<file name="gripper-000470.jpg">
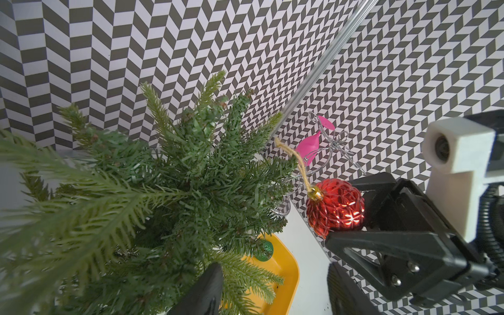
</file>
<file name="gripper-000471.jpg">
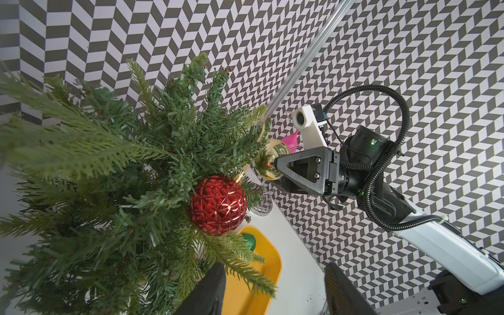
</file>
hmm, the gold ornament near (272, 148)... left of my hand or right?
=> right
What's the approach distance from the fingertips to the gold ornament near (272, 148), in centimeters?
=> 17.3
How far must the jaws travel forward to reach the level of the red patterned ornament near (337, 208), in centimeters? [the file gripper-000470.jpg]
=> 5.8
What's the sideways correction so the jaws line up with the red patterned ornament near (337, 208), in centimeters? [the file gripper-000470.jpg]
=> right by 6.3
